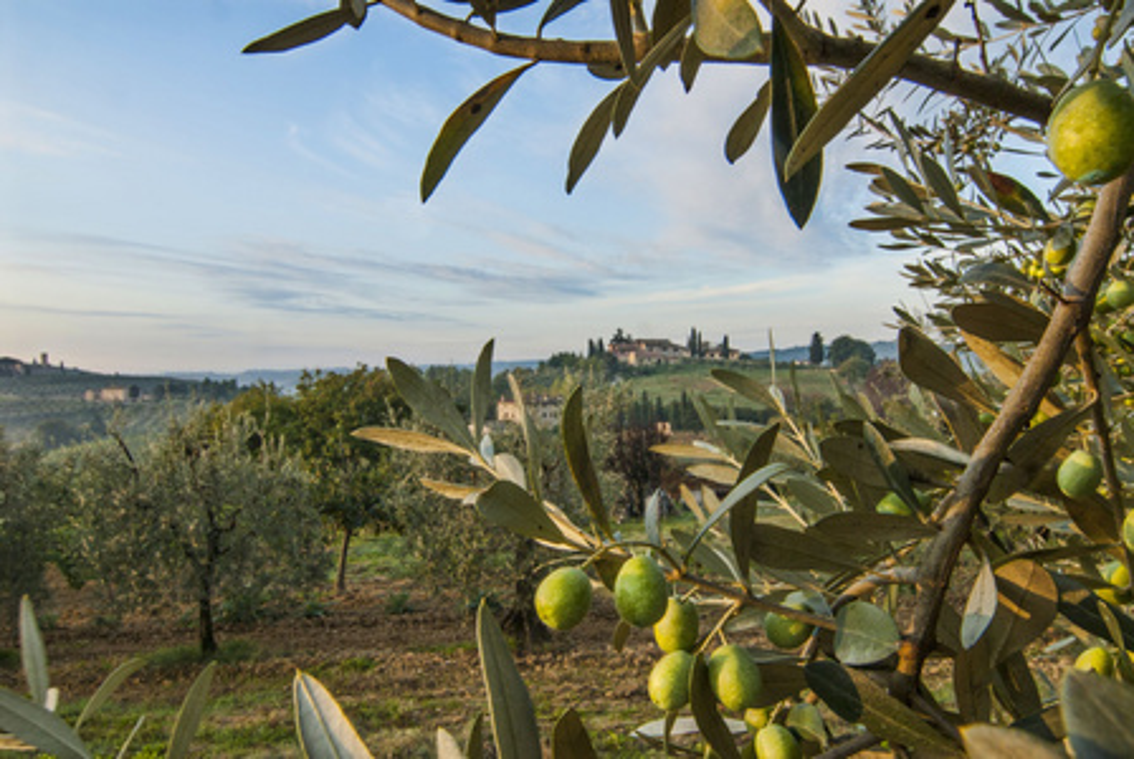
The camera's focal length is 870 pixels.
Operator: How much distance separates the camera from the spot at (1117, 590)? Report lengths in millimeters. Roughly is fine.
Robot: I'd estimate 281 millimeters.
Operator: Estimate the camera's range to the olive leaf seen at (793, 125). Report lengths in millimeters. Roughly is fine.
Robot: Depth: 271 millimeters.
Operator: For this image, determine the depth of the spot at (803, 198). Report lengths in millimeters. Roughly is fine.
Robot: I'd estimate 272 millimeters.
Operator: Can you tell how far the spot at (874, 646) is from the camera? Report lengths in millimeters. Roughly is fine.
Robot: 273 millimeters or so.
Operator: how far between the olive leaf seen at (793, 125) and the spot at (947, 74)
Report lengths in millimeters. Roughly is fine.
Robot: Around 52 millimeters.
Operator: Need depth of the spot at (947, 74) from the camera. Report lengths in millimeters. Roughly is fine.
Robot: Estimated at 274 millimeters.
